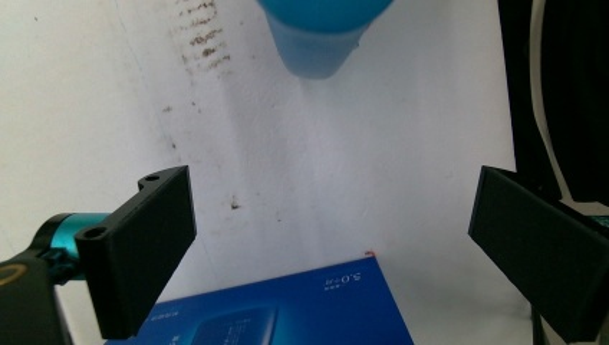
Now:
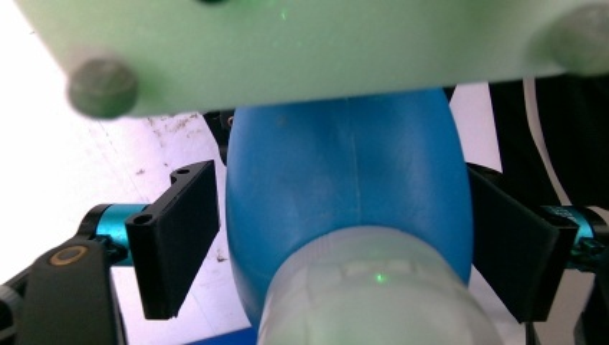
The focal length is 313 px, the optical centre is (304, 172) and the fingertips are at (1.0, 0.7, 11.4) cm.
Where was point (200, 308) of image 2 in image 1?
[207, 257]
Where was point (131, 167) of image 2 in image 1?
[159, 103]
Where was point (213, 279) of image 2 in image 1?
[224, 227]
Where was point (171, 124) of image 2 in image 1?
[204, 63]
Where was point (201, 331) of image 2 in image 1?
[205, 283]
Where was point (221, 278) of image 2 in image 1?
[233, 227]
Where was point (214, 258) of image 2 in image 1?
[228, 204]
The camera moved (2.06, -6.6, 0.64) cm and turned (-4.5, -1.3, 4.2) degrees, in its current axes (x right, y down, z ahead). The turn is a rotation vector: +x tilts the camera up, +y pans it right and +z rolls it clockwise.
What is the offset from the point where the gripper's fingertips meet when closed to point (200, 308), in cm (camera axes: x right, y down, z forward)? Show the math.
In image 1: (207, 257)
Lens distortion: small
With the camera's turn undone = (207, 257) rotated by (4.5, 1.3, -4.2) degrees = (222, 237)
Disparity in y = 237 − 308 = -71 px
Pixels from centre = 237 − 172 = 65 px
Depth = (focal length × move down − pixels from centre × move ahead) ÷ disparity = (313 × (-6.6) − 65 × 0.64) ÷ (-71) = (-2065.8 − 41.6) ÷ (-71) = -2107.4 ÷ (-71) = 29.7 cm
Right of the camera ≈ -10.0 cm
Down from the camera ≈ 13.0 cm
From the fingertips = (right, down, depth) − fingertips = (-10.0, 13.0, 29.7) − (1.0, 0.7, 11.4) = (-11.0, 12.3, 18.3) cm
Would closing now pinch that exact spot? no
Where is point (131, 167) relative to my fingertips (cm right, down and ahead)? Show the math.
In image 1: (159, 103)
Lens distortion: small
With the camera's turn undone = (159, 103) rotated by (4.5, 1.3, -4.2) degrees = (159, 88)
Disparity in y = 88 − 167 = -79 px
Pixels from centre = 88 − 172 = -84 px
Depth = (focal length × move down − pixels from centre × move ahead) ÷ disparity = (313 × (-6.6) − (-84) × 0.64) ÷ (-79) = (-2065.8 − (-53.76)) ÷ (-79) = -2012.04 ÷ (-79) = 25.5 cm
Right of the camera ≈ -14.2 cm
Down from the camera ≈ -0.4 cm
From the fingertips = (right, down, depth) − fingertips = (-14.2, -0.4, 25.5) − (1.0, 0.7, 11.4) = (-15.2, -1.1, 14.1) cm
Would closing now pinch that exact spot? no
